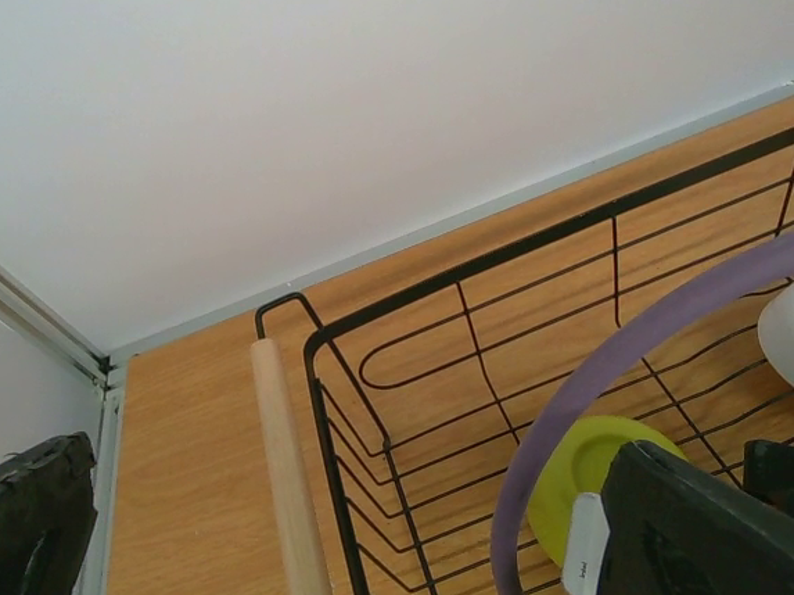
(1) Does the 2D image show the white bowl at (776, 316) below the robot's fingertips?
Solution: No.
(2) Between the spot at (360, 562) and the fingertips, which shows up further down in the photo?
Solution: The spot at (360, 562).
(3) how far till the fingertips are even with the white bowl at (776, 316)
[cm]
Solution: About 25.0 centimetres.
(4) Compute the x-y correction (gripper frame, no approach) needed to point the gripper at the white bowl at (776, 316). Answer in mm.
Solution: Right by 288 millimetres / down by 111 millimetres.
